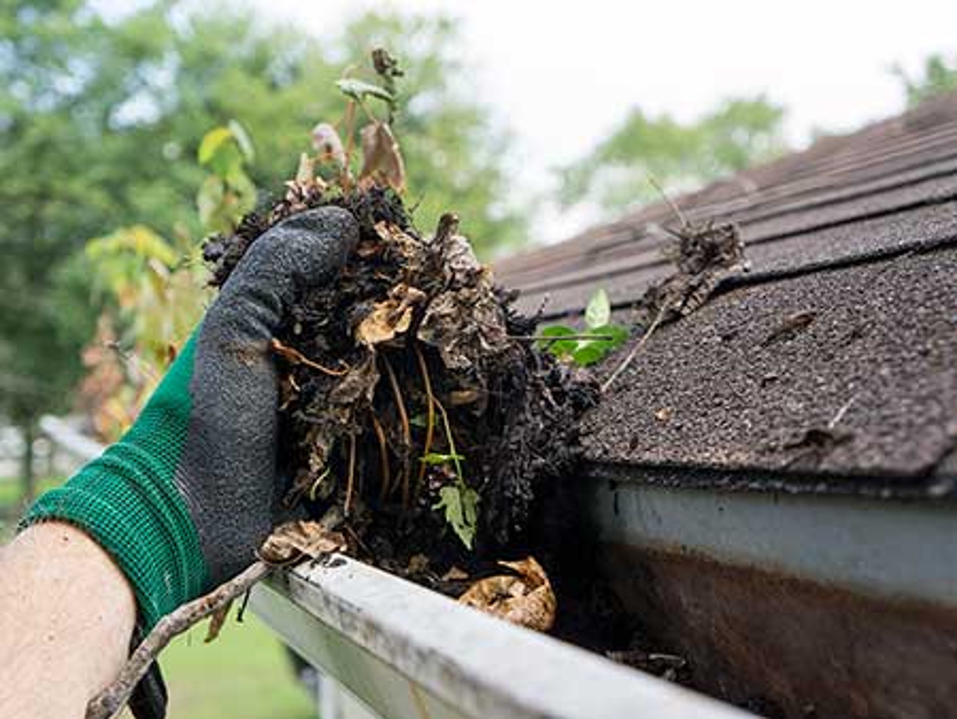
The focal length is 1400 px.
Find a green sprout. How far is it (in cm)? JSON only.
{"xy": [588, 339], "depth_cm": 66.4}
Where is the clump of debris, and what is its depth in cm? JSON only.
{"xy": [439, 383], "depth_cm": 60.2}
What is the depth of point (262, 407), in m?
0.600
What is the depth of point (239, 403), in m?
0.596
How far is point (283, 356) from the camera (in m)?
0.608
